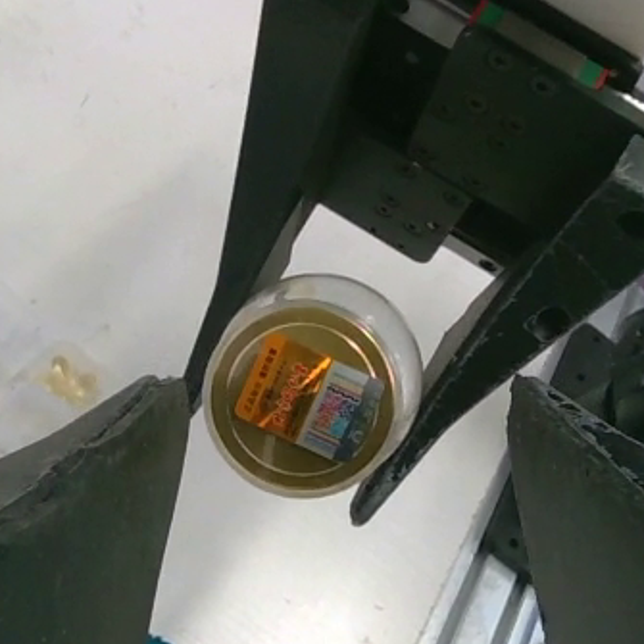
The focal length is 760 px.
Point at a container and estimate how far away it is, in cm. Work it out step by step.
Location: (314, 377)
Edges: (238, 312), (384, 458)
Size in pixels = sqrt((384 - 238)**2 + (458 - 312)**2) = 206 px
Actual size ~ 4.1 cm
Distance = focal length * actual size / size in pixels = 760 * 4.1 / 206 = 15.1 cm
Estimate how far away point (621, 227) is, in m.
0.152
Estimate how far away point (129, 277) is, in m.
0.428
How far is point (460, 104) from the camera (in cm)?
16.9
